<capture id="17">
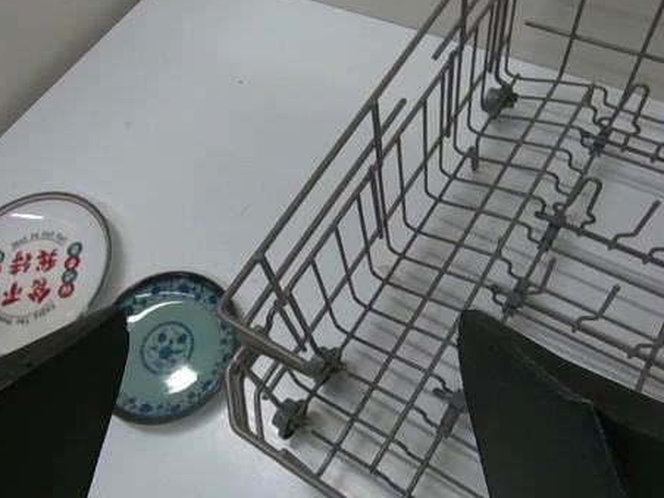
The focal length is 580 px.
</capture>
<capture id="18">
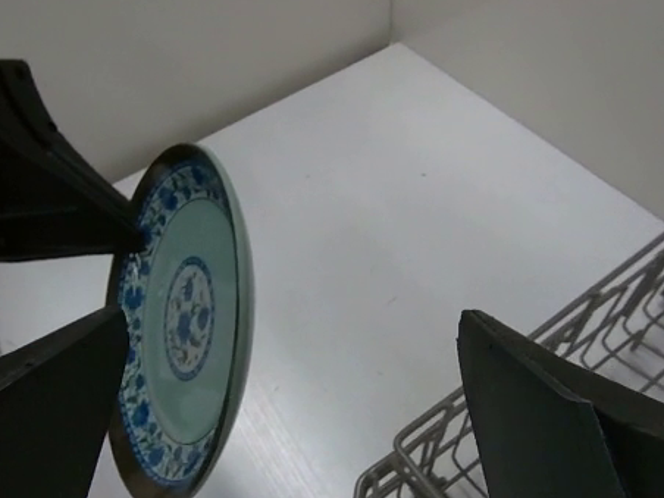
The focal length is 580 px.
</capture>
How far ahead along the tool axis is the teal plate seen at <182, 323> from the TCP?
approximately 5.9 cm
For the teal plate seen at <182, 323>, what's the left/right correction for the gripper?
5.3 cm left
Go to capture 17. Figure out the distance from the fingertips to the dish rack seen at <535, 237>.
approximately 41.4 cm
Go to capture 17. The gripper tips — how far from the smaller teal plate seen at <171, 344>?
approximately 42.7 cm
